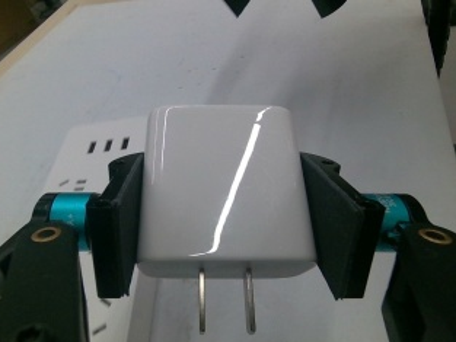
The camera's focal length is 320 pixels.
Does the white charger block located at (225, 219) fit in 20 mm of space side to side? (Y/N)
N
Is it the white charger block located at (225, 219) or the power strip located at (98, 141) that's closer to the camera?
It looks like the white charger block is nearer.
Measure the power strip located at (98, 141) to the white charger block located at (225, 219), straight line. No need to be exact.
Straight line: 7 in.
